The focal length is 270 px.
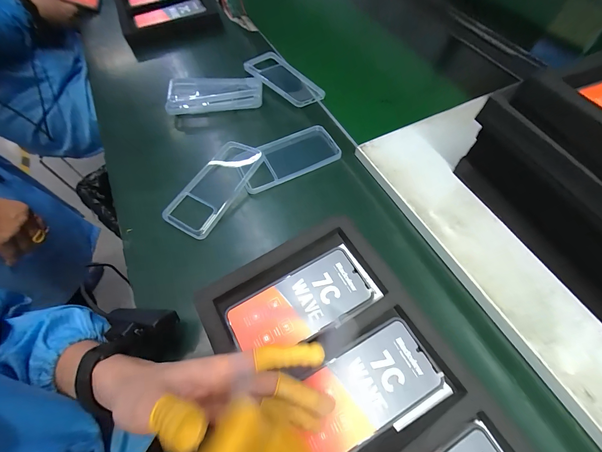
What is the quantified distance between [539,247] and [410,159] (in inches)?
9.68

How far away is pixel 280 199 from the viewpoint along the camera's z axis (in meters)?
0.414

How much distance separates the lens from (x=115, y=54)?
2.341 feet

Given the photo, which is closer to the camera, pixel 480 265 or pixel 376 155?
pixel 480 265

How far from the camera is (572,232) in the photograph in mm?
381

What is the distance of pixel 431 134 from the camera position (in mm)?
434

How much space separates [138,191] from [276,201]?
0.221m

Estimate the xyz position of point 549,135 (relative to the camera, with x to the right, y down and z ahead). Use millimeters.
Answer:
(286, -104, 310)

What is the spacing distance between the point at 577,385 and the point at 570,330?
55mm

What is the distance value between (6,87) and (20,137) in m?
0.189

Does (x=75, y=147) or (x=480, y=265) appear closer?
(x=480, y=265)

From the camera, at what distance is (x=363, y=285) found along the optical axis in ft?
1.060

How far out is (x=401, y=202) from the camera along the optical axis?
0.385 meters

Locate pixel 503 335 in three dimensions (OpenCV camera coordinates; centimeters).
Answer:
(22.9, 12.4, 30.5)

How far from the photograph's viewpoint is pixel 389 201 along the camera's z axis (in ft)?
1.283

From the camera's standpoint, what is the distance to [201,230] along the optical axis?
1.240ft

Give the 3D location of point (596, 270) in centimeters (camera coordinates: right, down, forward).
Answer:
(41.5, 6.2, 37.8)

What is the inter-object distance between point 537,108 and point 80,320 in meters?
0.552

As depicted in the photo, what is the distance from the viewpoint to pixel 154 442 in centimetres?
32.6

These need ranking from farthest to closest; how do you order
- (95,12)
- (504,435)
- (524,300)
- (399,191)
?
(95,12) > (399,191) > (524,300) > (504,435)

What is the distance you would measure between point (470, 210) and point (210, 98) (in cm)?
45.7

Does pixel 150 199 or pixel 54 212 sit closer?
pixel 150 199

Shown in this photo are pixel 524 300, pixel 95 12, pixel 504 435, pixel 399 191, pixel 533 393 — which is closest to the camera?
pixel 504 435
